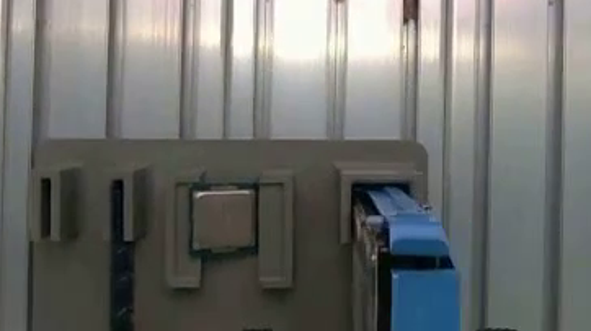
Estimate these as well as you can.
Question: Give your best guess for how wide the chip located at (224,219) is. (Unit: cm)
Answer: 3.2

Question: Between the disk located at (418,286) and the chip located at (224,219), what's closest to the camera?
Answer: disk

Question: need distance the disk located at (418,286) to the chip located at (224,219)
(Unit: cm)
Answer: 16.2

